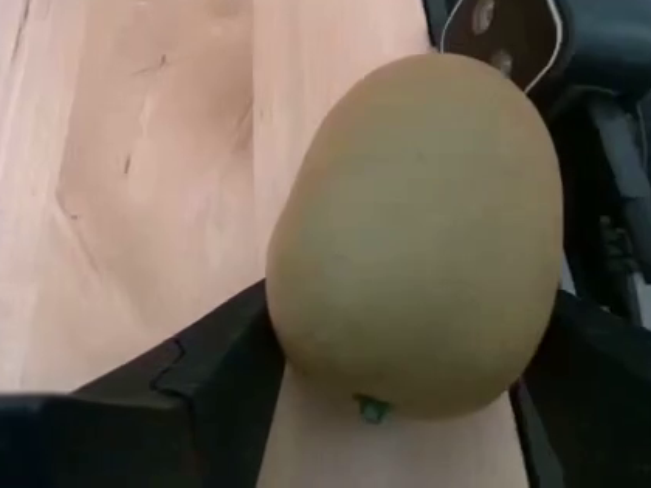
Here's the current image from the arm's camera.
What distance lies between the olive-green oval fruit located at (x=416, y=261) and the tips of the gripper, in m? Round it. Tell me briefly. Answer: The separation between the fingertips and the olive-green oval fruit located at (x=416, y=261) measures 0.04m.
